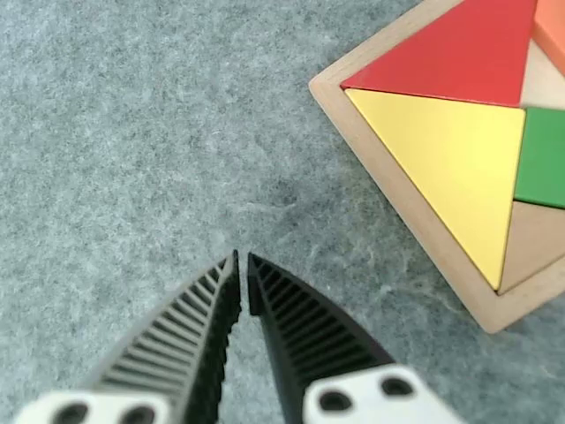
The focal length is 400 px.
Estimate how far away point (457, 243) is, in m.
0.15
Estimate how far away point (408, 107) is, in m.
0.16
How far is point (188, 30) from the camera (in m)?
0.20
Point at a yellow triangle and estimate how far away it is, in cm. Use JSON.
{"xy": [455, 149], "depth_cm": 15.5}
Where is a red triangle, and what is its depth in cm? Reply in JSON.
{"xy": [468, 56], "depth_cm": 16.0}
